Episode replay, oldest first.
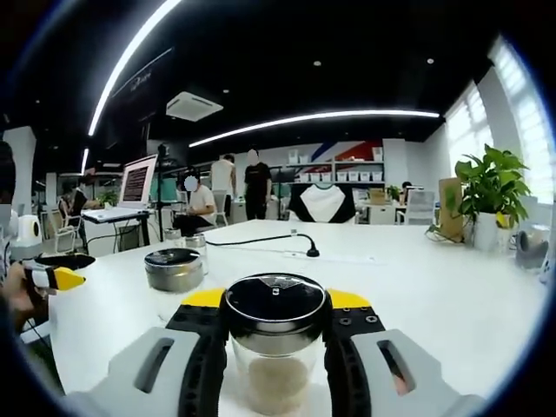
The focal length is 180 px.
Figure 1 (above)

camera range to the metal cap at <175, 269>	0.12m.
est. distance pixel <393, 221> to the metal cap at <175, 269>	2.74m.
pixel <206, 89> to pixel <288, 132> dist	3.03m.
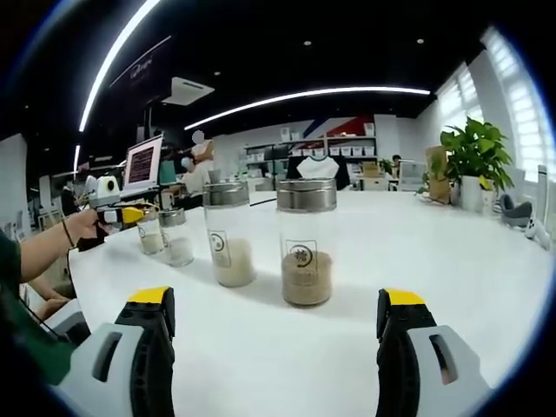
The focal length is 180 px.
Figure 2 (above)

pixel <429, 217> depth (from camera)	0.39m.
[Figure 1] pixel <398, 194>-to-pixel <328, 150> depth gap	2.27m.
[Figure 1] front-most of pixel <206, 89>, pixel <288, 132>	Pixel <206, 89>.
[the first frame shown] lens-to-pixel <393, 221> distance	2.23m.
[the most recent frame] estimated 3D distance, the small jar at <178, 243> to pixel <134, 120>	3.89m.
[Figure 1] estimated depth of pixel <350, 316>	0.07m.
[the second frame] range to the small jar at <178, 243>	0.24m.
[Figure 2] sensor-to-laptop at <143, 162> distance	0.69m.
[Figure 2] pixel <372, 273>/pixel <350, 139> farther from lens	Pixel <350, 139>.
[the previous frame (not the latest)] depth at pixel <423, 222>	1.75m.
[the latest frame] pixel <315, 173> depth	1.31m.
